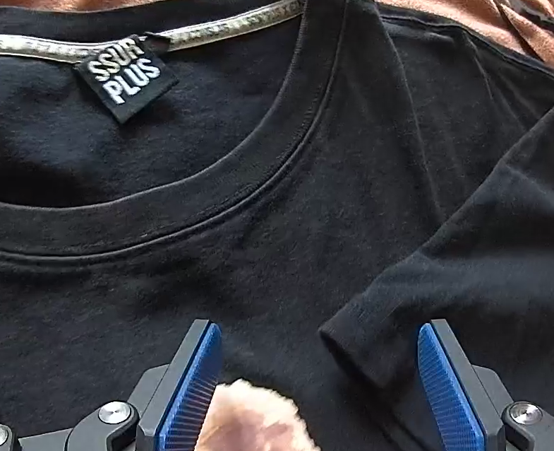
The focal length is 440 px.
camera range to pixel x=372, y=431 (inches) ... 4.9
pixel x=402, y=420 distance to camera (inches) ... 5.0
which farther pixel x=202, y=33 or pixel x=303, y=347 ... pixel x=202, y=33
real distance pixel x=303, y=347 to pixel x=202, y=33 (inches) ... 4.9
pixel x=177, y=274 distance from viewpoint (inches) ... 5.3
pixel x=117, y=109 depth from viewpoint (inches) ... 5.6
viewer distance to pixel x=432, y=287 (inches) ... 5.8
